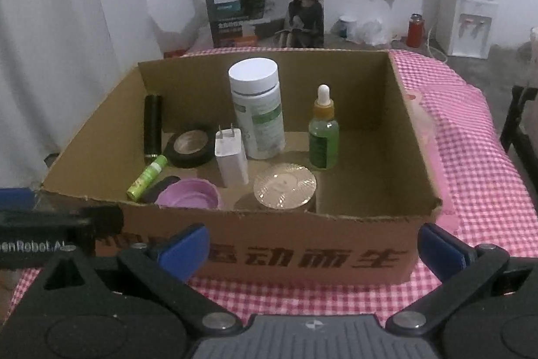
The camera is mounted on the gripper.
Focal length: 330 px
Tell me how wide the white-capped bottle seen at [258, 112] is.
Measured across, the white-capped bottle seen at [258, 112] comes to 4.9 cm.
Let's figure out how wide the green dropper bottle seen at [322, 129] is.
The green dropper bottle seen at [322, 129] is roughly 3.0 cm across.
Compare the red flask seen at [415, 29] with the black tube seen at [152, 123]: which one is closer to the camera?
Checking the red flask seen at [415, 29] against the black tube seen at [152, 123], the one with less depth is the black tube.
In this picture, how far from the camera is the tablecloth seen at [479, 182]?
The estimated depth of the tablecloth seen at [479, 182] from the camera is 32.8 cm.
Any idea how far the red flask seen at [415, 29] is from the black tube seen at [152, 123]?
distance from the red flask seen at [415, 29] to the black tube seen at [152, 123] is roughly 154.7 cm
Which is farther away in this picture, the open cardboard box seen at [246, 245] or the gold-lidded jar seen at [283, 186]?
Of the open cardboard box seen at [246, 245] and the gold-lidded jar seen at [283, 186], the one sitting further away is the gold-lidded jar.
